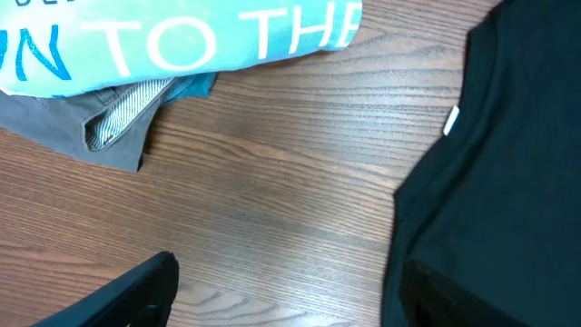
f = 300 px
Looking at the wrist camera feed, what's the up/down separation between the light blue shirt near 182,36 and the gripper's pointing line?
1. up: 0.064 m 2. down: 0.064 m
1.
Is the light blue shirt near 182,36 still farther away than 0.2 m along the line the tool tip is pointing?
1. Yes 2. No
2.
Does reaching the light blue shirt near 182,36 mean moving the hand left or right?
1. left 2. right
1.
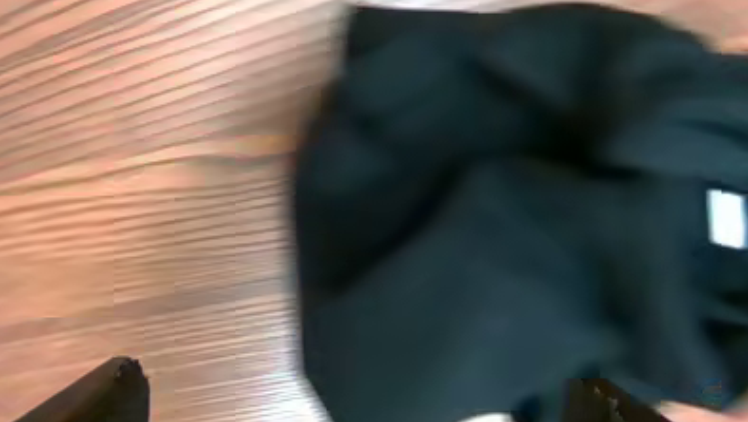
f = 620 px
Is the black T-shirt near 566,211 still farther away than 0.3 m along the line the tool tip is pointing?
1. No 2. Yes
1.
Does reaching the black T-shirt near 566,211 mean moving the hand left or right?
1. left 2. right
2.
